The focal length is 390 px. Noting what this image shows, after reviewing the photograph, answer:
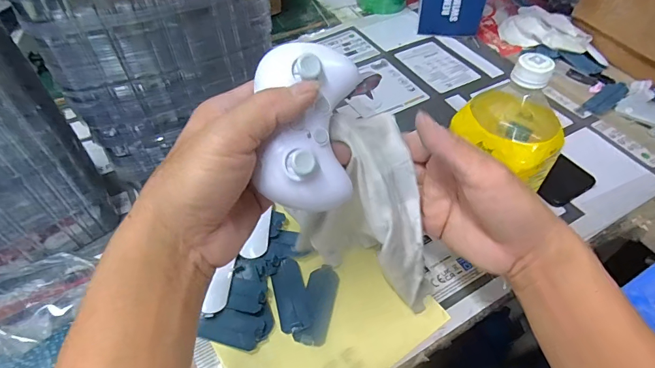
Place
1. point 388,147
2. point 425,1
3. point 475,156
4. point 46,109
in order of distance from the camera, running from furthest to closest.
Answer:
point 425,1
point 46,109
point 388,147
point 475,156

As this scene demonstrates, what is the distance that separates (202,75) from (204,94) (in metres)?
0.021

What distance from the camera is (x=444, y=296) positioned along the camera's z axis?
1.323ft

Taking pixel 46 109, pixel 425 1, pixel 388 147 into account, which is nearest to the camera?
pixel 388 147

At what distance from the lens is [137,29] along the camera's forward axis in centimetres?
32.6

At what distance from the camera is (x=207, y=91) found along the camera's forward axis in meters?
0.387

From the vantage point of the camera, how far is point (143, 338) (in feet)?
0.653

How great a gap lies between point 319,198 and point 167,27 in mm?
212

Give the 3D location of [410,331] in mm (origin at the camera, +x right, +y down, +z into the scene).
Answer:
(83, 147, 381)

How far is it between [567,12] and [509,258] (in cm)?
68.3

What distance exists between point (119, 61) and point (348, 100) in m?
0.347

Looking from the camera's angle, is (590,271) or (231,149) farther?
(590,271)

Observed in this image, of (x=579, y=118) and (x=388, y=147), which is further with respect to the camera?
(x=579, y=118)

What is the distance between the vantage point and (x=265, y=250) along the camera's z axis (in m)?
0.442

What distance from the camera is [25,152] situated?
1.132 feet

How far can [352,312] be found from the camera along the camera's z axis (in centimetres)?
39.2

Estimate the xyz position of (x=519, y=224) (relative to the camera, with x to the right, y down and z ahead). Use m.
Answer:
(0.130, 0.027, 0.261)

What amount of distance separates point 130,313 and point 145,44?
242 millimetres

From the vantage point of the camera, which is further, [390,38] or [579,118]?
[390,38]

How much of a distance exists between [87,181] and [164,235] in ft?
0.895

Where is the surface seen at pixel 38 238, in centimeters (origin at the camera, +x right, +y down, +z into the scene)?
(-30.3, 5.8, 40.5)

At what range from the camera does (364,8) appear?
0.806 m

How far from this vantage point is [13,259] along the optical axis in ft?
1.315
